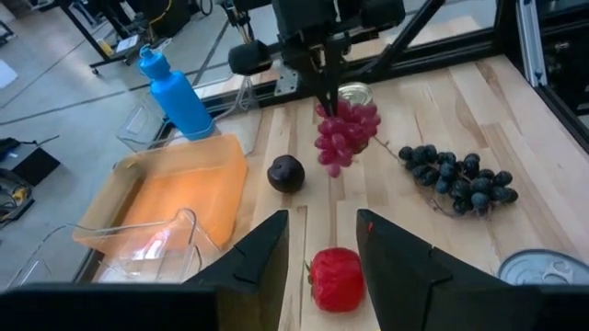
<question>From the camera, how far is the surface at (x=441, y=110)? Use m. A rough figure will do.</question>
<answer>0.50</answer>
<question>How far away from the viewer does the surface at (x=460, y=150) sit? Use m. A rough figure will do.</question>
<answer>0.43</answer>
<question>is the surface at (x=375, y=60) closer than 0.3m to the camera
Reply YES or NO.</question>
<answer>NO.</answer>
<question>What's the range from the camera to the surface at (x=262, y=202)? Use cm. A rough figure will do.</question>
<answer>48</answer>
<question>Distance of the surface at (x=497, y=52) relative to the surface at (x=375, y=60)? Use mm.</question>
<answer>217</answer>
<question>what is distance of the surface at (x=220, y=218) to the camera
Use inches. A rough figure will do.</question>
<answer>17</answer>
